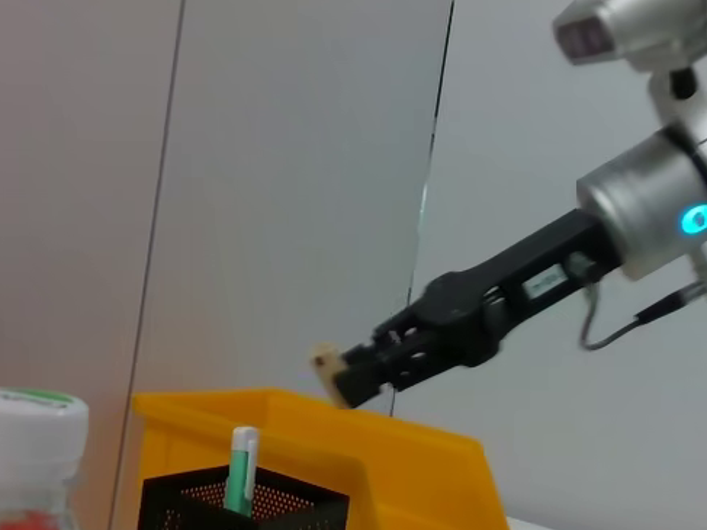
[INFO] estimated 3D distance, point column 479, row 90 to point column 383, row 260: 21cm.
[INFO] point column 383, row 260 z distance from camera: 88cm.
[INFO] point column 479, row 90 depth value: 92cm.
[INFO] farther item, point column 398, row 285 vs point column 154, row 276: Point column 398, row 285.
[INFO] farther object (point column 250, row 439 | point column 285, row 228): Point column 285, row 228.
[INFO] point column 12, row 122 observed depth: 50cm.
